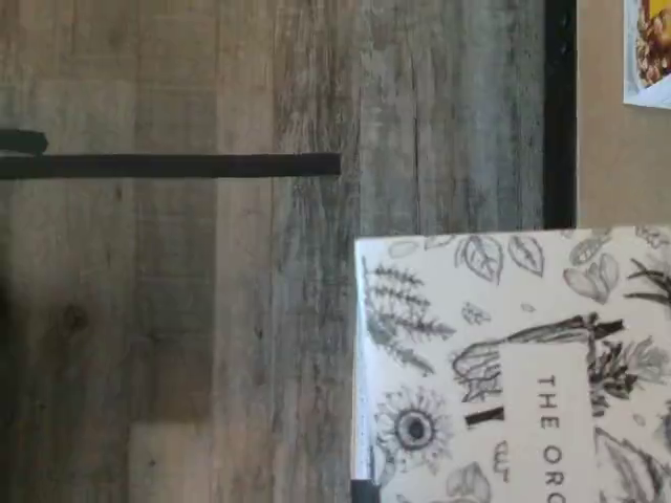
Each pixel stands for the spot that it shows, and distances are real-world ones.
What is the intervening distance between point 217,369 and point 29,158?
0.754 feet

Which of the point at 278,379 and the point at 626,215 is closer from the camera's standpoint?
the point at 626,215

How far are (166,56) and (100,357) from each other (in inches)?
9.94

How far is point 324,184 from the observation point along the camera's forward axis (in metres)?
0.523

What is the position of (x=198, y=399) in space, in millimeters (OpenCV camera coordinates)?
(-117, 110, 510)

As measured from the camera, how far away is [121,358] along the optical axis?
0.511 meters

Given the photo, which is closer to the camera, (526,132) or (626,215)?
(626,215)

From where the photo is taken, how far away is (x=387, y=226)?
20.56 inches

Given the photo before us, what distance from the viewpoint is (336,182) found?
52.3 cm

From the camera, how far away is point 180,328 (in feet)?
1.685

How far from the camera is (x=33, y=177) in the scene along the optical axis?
0.518 metres

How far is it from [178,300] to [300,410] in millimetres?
133

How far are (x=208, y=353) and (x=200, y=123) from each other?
7.46 inches

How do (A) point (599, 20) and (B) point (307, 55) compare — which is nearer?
(A) point (599, 20)

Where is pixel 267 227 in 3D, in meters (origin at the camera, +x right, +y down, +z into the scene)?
(-0.063, -0.029, 0.520)

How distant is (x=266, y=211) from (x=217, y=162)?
57 millimetres

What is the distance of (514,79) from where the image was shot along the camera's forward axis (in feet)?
1.745

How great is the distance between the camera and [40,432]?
0.506 metres

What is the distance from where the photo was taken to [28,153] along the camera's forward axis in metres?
0.519

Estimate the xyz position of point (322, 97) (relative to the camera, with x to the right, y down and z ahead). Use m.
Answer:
(-0.018, -0.137, 0.527)

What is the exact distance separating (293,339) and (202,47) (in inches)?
9.94
